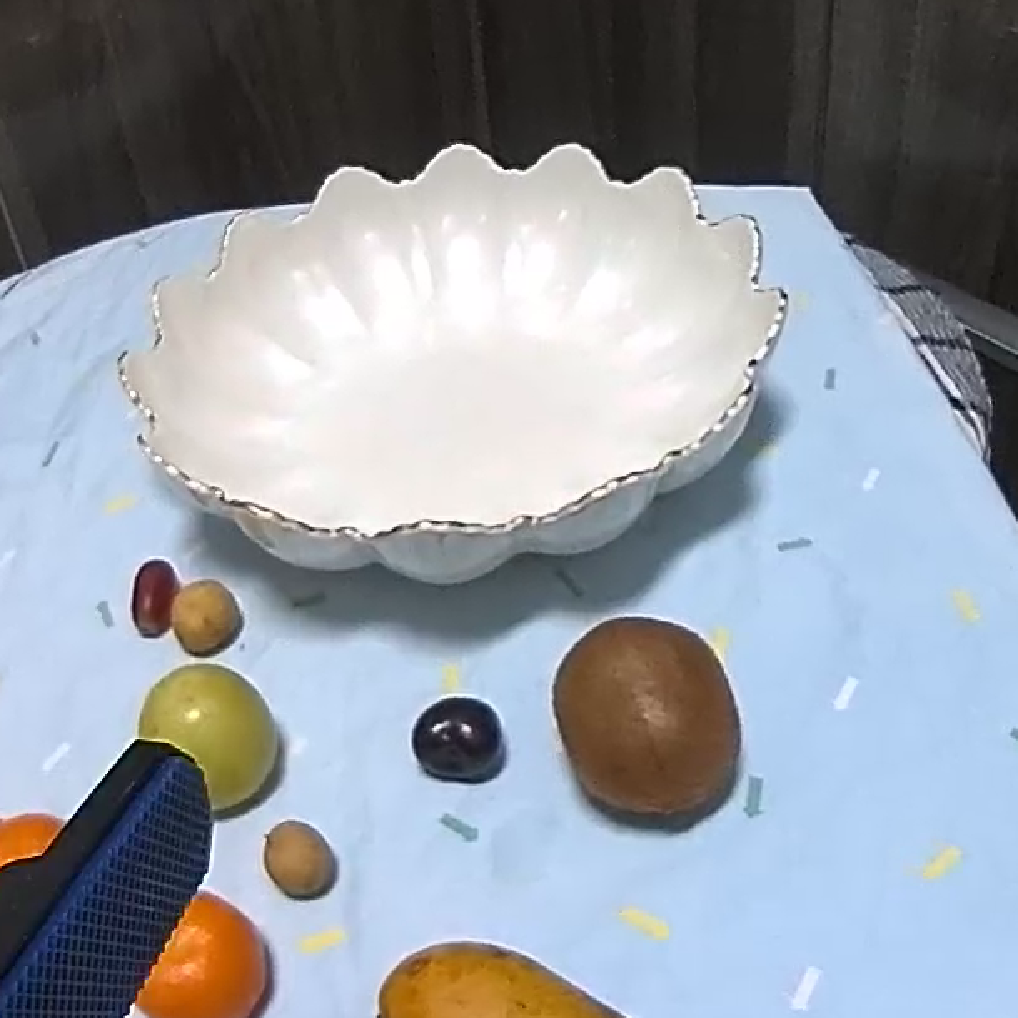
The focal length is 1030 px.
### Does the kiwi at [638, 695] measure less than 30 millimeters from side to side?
No

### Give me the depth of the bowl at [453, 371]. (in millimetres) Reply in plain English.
In camera coordinates, the bowl at [453, 371] has a depth of 488 millimeters.

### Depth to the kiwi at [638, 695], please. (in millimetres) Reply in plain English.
Seen from the camera, the kiwi at [638, 695] lies at a depth of 296 millimeters.

